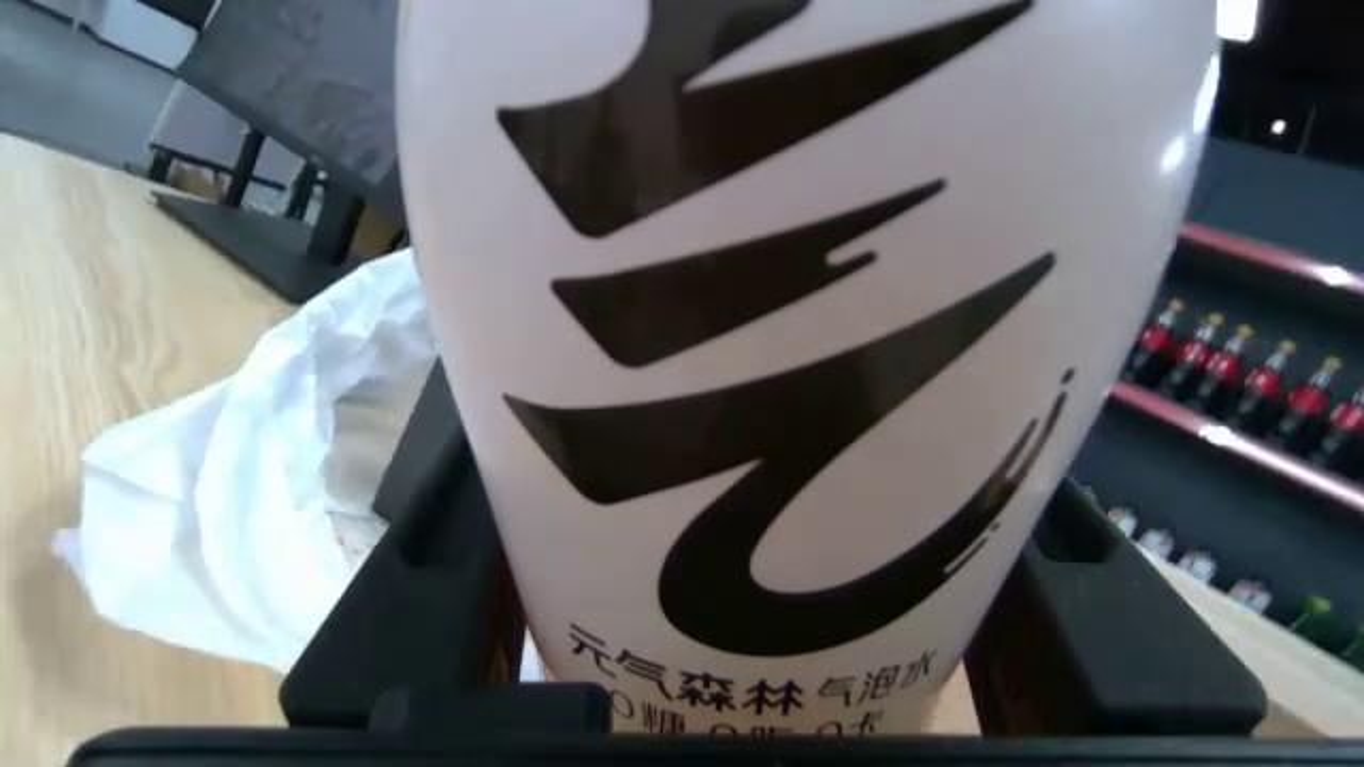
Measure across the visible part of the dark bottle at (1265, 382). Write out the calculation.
Physical span ≈ 22.5 cm
Endpoints: (1244, 432), (1284, 342)
Span in pixels = sqrt((1284 - 1244)^2 + (432 - 342)^2) = 98 px
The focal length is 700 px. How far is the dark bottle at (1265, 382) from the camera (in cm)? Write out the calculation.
Distance = focal length * physical span / span in pixels = 700 * 22.5 / 98 = 160.7 cm
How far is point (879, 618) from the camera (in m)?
0.07
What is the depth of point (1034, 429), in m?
0.06
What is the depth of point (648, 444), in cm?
6.1
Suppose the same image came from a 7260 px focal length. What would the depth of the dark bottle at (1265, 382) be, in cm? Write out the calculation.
Distance = focal length * physical span / span in pixels = 7260 * 22.5 / 98 = 1666.8 cm
